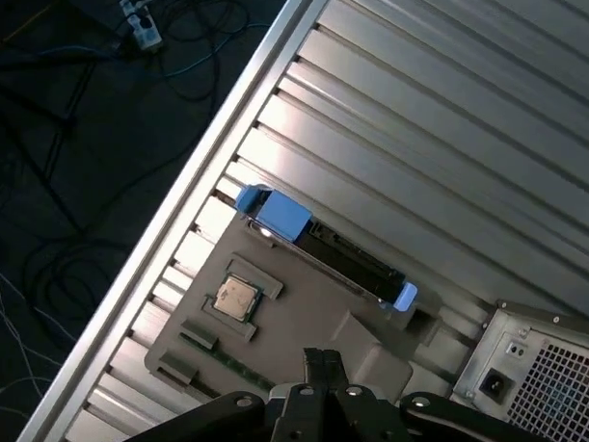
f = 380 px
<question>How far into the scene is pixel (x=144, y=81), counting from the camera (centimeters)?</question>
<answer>121.5 centimeters.</answer>
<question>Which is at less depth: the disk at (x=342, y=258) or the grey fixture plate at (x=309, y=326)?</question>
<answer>The disk.</answer>
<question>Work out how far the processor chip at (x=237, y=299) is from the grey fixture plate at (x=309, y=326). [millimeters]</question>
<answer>74 millimeters.</answer>
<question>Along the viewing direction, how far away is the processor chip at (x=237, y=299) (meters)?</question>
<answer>0.353 meters.</answer>
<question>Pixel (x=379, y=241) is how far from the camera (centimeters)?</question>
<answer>37.9 centimeters.</answer>
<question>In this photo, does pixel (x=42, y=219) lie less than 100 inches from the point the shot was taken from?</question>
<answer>Yes.</answer>
